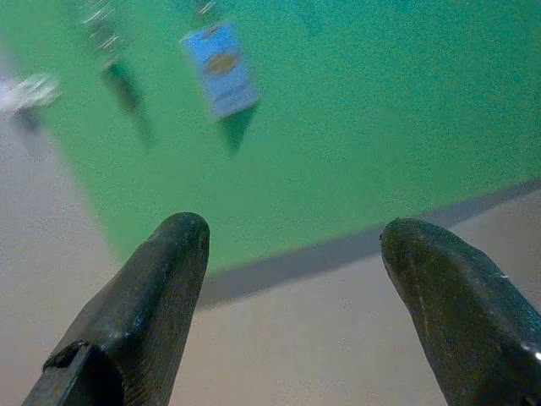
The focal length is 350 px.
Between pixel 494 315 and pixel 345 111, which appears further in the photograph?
pixel 345 111

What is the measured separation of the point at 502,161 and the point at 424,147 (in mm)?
107

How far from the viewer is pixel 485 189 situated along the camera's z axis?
0.42m

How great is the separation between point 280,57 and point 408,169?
0.19 meters

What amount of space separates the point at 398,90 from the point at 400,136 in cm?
5.0

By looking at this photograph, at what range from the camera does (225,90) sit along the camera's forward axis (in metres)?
0.32

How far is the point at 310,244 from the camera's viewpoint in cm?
42.1

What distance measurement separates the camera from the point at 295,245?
418 millimetres

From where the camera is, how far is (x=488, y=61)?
350 millimetres

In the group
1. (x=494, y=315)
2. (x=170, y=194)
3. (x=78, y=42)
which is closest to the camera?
(x=494, y=315)

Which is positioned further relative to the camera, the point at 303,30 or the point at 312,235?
the point at 312,235

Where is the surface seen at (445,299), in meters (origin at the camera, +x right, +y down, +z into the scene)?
(0.037, 0.020, 0.073)

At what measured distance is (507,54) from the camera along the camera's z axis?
35.0 cm

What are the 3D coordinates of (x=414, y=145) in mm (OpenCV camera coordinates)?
(157, -66, 381)

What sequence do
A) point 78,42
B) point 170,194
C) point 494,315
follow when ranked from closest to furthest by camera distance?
point 494,315
point 78,42
point 170,194

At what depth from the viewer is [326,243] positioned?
439 millimetres

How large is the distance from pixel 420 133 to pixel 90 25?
0.33 metres

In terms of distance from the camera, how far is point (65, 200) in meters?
0.37

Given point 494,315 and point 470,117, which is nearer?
point 494,315

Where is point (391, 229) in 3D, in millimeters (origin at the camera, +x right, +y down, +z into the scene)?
(34, 7, 98)

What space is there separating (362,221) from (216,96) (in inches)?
8.70

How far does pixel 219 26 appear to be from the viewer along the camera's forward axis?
0.30m

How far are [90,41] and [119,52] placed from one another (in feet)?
0.08
